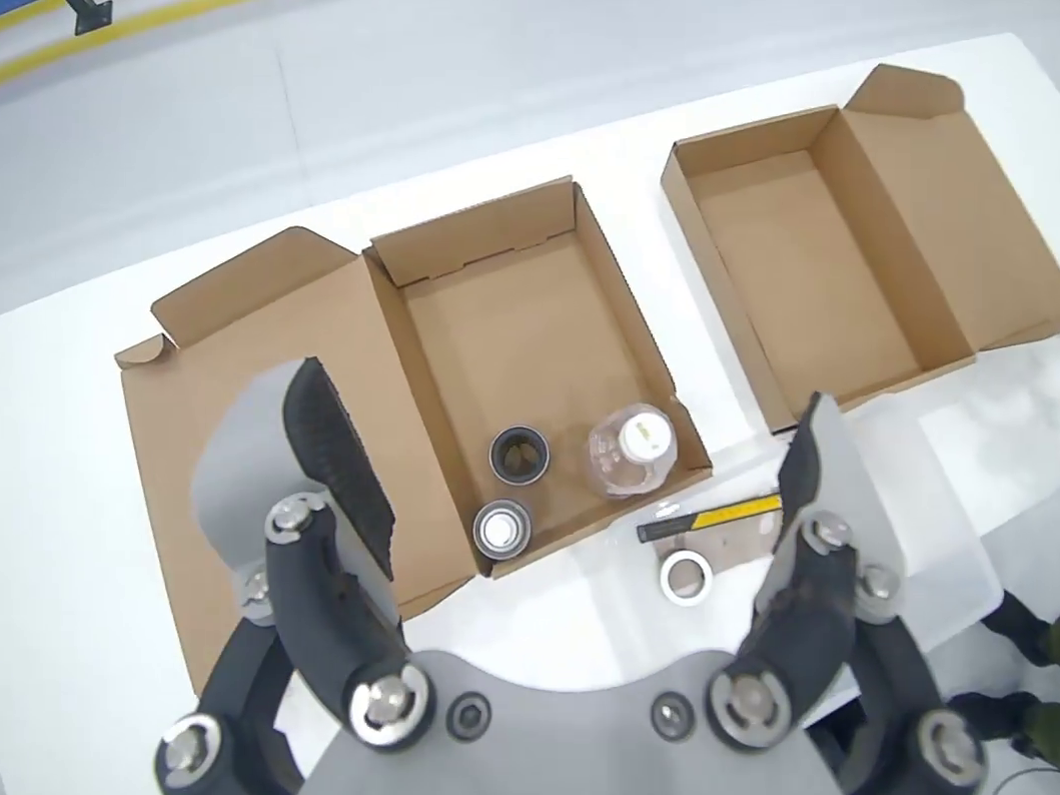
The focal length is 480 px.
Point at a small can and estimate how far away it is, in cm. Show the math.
Position in the image: (501, 530)
Opposite edges: (481, 550), (523, 508)
Apparent size = sqrt((523 - 481)^2 + (550 - 508)^2) = 59 px
Physical size: about 4.3 cm
Depth = focal length * physical size / apparent size = 480 * 4.3 / 59 = 35.0 cm
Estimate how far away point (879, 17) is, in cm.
181.0
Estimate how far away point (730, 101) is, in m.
0.605
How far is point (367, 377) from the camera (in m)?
0.419
